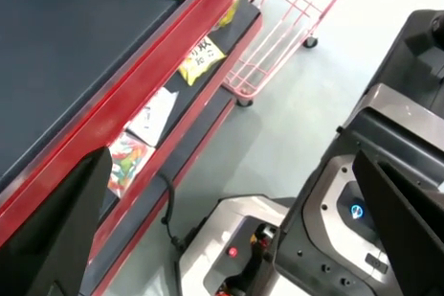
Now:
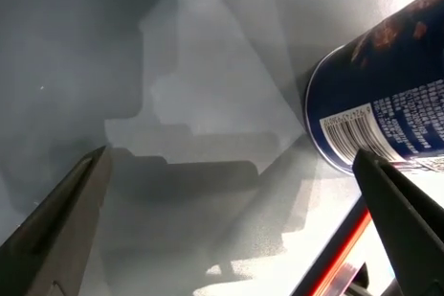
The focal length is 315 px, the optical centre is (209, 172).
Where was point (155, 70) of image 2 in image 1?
out of view
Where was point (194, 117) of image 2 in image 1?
out of view
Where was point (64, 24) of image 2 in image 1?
out of view
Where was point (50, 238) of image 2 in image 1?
on the gripper
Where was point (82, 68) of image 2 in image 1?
out of view
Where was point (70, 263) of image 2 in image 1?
on the gripper
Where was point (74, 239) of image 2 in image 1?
on the gripper
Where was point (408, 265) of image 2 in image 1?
on the gripper
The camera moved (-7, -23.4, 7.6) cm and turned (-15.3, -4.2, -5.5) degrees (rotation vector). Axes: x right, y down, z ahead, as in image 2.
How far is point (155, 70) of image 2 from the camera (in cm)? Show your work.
In image 1: out of view, so can't triangulate
Depth by eye ≈ 14.2 cm
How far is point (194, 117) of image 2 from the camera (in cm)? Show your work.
In image 1: out of view, so can't triangulate
Depth by eye ≈ 14.6 cm
